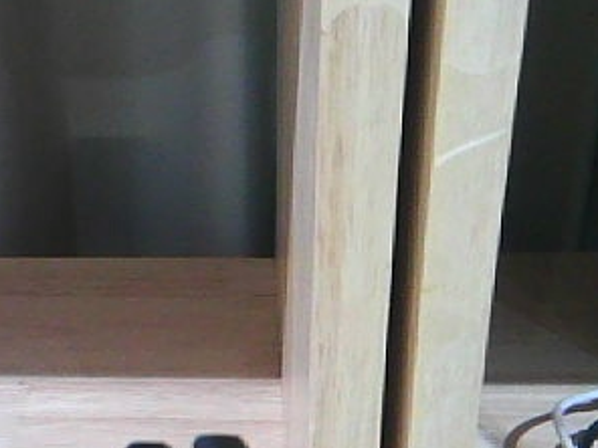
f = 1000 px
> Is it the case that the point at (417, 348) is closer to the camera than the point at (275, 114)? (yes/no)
Yes
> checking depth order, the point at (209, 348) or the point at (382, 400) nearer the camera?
The point at (382, 400)
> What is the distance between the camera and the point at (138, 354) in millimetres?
469 millimetres
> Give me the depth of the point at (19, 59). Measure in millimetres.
589 millimetres
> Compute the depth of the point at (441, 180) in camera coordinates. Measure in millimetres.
230 millimetres
